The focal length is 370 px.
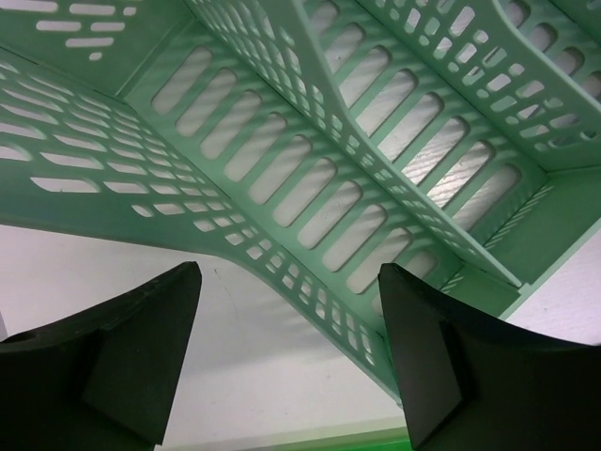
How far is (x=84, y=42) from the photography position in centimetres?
19.2

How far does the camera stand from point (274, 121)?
253mm

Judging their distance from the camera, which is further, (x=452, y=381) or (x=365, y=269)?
(x=365, y=269)

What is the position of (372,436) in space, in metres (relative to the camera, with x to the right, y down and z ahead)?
(0.050, 0.150, 0.266)

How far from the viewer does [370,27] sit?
0.792 feet

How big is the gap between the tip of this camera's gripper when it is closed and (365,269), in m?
0.119

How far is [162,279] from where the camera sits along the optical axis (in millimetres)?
120

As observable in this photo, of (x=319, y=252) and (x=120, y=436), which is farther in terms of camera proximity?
(x=319, y=252)

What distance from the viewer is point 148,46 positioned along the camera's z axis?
0.759 ft

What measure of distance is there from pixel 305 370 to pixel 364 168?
150 mm

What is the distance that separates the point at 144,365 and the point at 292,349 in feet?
0.592

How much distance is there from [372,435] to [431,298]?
0.210 m

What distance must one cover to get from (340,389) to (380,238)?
0.375 feet

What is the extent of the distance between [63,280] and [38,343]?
249 millimetres

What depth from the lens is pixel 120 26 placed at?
0.201 meters

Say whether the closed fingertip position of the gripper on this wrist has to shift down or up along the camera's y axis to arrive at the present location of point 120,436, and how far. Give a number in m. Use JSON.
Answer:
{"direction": "down", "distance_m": 0.033}

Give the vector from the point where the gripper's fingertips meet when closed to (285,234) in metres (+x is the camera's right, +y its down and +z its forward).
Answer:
(-0.006, -0.013, 0.110)

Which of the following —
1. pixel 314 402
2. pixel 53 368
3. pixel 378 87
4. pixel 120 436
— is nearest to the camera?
pixel 53 368

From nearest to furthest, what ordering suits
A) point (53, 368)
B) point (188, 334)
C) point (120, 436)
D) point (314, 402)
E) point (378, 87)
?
point (53, 368)
point (120, 436)
point (188, 334)
point (378, 87)
point (314, 402)

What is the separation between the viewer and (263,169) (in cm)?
25.6

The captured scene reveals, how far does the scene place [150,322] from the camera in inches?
3.97

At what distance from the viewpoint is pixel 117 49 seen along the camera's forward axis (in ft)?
0.701

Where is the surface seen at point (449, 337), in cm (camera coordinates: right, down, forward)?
(3.2, 2.4, 8.0)

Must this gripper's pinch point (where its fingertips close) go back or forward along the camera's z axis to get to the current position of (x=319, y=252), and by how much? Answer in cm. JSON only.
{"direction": "forward", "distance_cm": 10.9}

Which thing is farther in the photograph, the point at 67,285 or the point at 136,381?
the point at 67,285

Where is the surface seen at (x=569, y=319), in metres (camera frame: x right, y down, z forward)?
(0.184, 0.062, 0.251)

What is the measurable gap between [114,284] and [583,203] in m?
0.302
